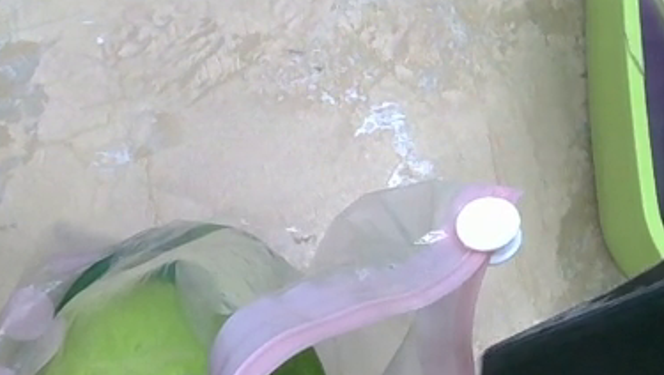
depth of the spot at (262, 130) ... 44.9 cm.
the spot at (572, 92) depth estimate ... 50.0 cm.
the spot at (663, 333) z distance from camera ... 17.9 cm.
